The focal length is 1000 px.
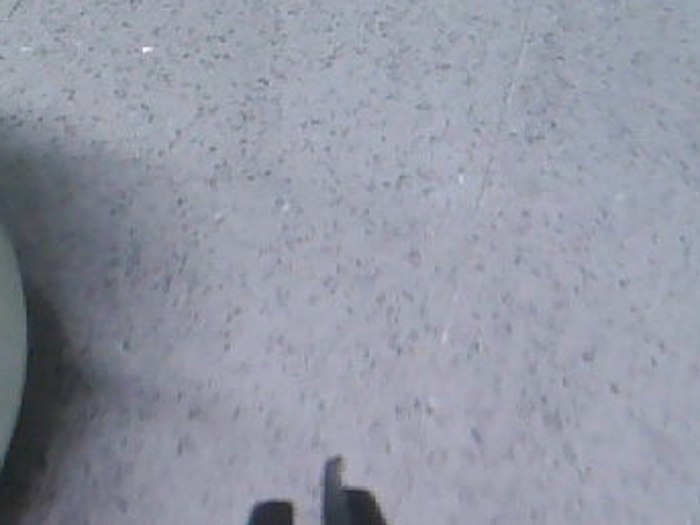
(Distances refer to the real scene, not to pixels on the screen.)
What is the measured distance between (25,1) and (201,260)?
16.9 centimetres

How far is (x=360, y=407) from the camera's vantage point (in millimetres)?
339

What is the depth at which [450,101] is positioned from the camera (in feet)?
1.36

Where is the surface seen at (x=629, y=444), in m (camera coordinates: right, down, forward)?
(0.090, 0.059, 0.330)

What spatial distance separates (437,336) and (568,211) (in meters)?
0.07

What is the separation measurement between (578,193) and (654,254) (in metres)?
0.04

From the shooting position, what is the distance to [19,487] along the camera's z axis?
325 millimetres

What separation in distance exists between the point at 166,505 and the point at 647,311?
0.18m

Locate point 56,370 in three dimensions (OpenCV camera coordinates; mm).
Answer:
(-104, 38, 349)

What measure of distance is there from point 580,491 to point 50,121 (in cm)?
25.4

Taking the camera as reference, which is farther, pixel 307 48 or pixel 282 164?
pixel 307 48

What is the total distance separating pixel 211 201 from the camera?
38.9 centimetres

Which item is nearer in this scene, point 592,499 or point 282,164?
point 592,499

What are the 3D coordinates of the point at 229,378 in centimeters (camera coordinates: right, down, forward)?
(-4.2, 4.0, 34.6)

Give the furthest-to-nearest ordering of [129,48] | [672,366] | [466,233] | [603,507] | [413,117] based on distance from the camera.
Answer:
1. [129,48]
2. [413,117]
3. [466,233]
4. [672,366]
5. [603,507]

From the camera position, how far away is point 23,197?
39.2 cm

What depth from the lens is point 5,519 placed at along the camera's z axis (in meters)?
0.32

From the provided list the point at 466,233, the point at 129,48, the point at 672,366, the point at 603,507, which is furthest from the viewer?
the point at 129,48

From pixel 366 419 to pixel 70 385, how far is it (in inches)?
4.10

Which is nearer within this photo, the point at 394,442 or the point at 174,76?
the point at 394,442

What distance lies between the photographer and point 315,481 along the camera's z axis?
0.32 m

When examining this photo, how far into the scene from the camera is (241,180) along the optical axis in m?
0.39

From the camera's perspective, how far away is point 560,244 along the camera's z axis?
374mm
